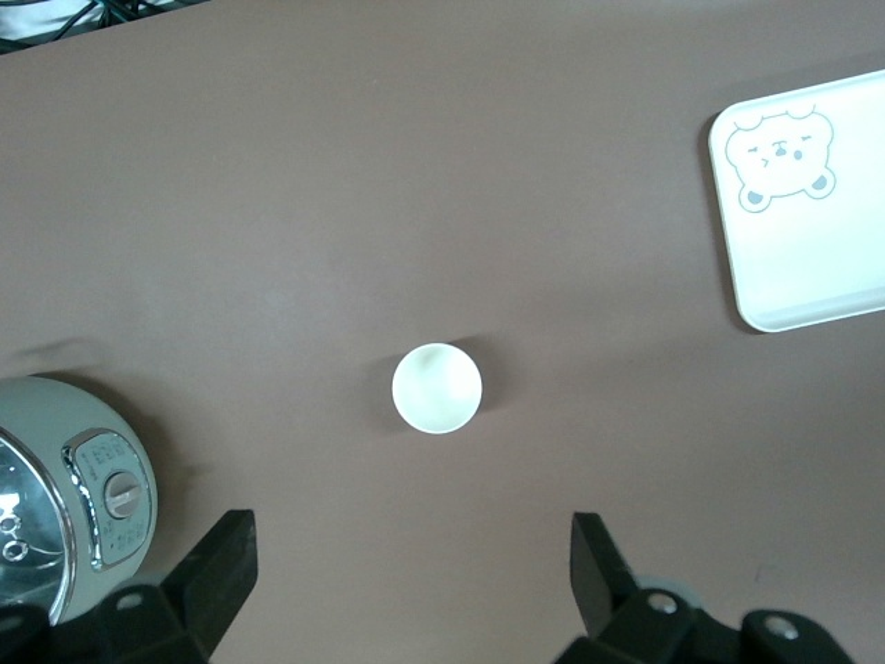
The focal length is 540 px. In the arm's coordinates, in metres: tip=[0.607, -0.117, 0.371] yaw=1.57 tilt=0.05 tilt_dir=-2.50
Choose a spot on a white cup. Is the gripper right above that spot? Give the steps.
White cup: pixel (437, 381)
Where the gripper would land: (448, 386)
Gap right in the image ≈ -0.011 m
Gap up in the image ≈ 0.004 m
Image right, in the arm's axes = (cos(yaw), sin(yaw)) = (cos(1.57), sin(1.57)) = (0.001, 1.000)
Image up, in the arm's axes = (-sin(yaw), cos(yaw)) = (-1.000, 0.001)
Move = gap right × image right + gap up × image up = -0.011 × (0.001, 1.000) + 0.004 × (-1.000, 0.001) = (-0.004, -0.011) m
New position = tip + move = (0.607, -0.117) + (-0.004, -0.011) = (0.603, -0.128) m
Distance to move = √((-0.004)² + (-0.011)²) = 0.012 m
Lined up (within 0.02 m)? 0.012 < 0.02, so yes
